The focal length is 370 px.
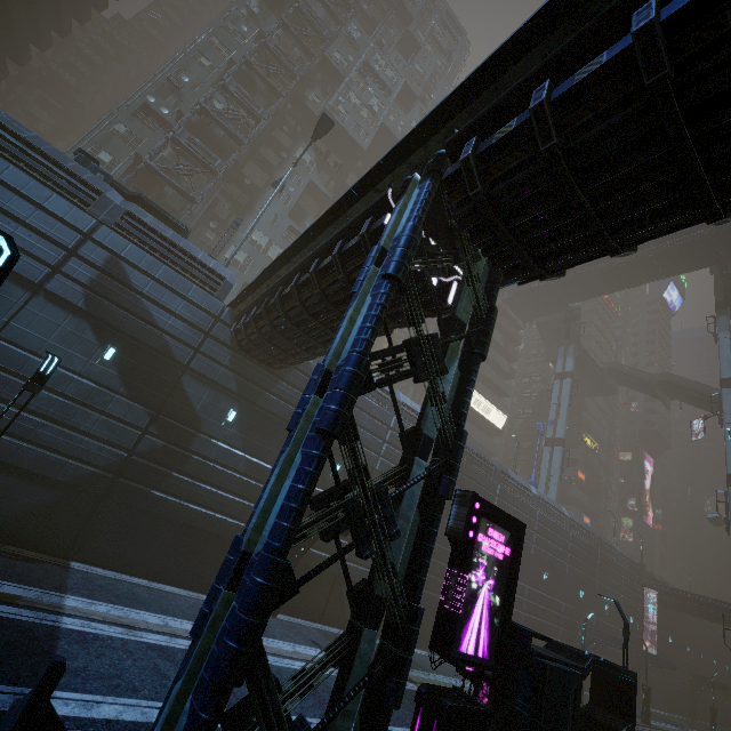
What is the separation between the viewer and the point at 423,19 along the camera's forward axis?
190 feet

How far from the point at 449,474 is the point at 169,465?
13744 mm

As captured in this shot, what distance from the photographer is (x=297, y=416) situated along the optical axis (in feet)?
20.1

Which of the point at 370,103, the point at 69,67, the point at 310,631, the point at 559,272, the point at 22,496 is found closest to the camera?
the point at 559,272

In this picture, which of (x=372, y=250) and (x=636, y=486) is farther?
(x=636, y=486)

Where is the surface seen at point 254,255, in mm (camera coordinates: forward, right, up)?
(34875, -10626, 10517)

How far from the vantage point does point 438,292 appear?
9367 millimetres

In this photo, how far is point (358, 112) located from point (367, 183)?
40.7 m

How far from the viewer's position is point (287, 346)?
15.6 meters

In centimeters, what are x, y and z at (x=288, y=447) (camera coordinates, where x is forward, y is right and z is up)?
(577, -122, -129)

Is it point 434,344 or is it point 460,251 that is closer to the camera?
point 434,344

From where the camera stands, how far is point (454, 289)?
9.78 metres

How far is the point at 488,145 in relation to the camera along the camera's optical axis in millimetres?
6316

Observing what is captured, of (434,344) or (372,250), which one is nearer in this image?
(434,344)

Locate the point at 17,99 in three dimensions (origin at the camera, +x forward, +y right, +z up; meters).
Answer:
(52.09, -49.57, 37.85)

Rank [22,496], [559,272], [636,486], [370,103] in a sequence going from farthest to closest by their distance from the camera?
[636,486] > [370,103] > [22,496] > [559,272]

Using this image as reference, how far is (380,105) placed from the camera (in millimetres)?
44500

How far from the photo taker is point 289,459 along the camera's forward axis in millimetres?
5703

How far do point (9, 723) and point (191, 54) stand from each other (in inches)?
1815

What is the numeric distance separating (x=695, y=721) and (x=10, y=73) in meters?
123

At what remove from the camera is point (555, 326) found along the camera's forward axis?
5356cm

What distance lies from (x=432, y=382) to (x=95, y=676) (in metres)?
9.22

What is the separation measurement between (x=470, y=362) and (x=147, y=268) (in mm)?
15359
